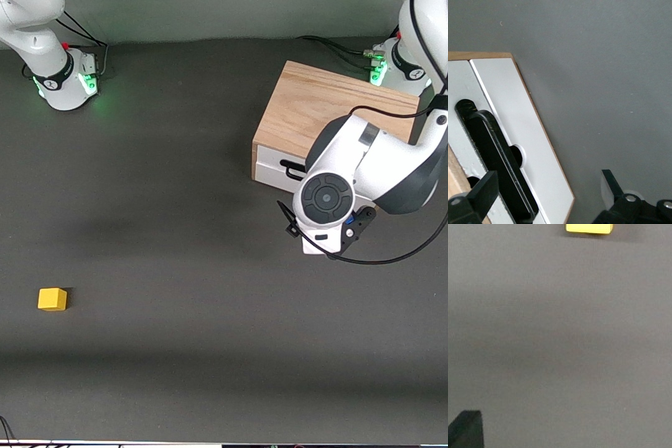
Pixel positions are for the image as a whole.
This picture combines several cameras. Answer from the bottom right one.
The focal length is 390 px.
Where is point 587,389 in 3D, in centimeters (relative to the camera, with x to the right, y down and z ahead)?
(3.8, 7.1, 54.3)

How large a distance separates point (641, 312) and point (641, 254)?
76 millimetres

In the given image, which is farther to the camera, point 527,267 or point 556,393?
point 556,393

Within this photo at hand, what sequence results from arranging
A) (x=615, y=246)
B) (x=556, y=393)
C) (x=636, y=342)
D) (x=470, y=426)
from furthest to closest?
(x=556, y=393), (x=636, y=342), (x=615, y=246), (x=470, y=426)

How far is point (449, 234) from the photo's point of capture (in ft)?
1.67

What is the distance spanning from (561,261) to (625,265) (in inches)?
3.23

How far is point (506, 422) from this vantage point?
0.58 metres

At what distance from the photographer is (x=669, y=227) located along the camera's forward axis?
45.6 cm

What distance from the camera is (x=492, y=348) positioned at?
54.8 cm

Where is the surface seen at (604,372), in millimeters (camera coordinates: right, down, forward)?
(60, 48, 531)

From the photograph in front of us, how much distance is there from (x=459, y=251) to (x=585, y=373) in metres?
0.23

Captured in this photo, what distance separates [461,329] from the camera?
0.55 metres

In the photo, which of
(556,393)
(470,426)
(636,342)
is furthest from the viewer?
(556,393)

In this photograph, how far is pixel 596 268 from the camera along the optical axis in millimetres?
488

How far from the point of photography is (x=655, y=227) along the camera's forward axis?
1.505 ft

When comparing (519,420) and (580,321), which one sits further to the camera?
(519,420)

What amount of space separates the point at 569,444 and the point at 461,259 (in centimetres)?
29.2

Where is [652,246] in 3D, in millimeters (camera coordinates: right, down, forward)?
(113, -110, 467)

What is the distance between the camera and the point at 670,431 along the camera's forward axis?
541mm

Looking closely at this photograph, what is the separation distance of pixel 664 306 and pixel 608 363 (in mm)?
106

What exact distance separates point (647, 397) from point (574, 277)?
0.622 feet

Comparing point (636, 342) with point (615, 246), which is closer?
point (615, 246)

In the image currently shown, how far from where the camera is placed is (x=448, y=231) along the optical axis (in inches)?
20.01
